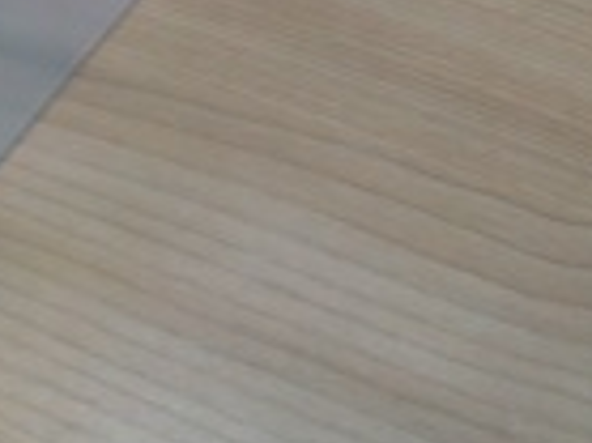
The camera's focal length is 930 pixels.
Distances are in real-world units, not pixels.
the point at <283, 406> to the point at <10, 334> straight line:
6cm
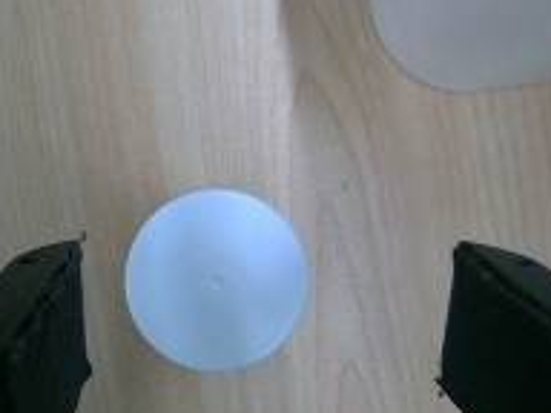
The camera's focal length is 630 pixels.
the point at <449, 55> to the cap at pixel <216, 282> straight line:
11cm
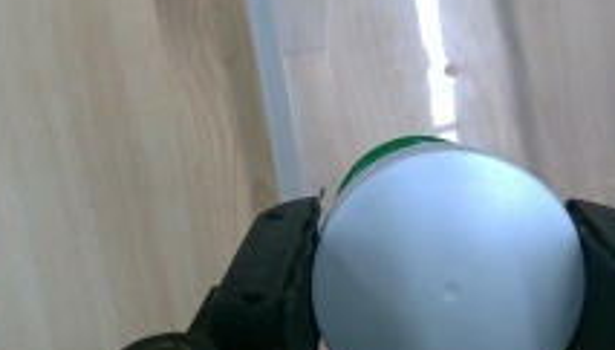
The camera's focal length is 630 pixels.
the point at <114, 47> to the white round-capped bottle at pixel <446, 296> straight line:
23cm
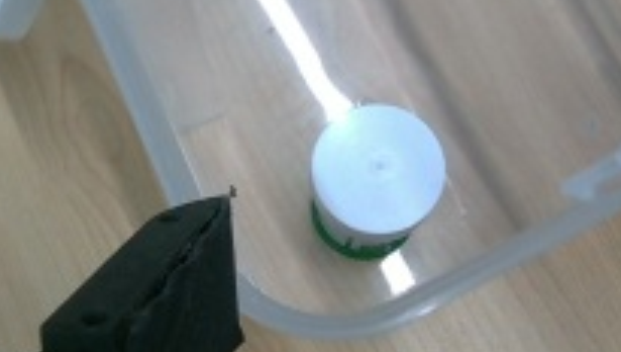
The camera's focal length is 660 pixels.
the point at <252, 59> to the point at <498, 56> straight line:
10cm
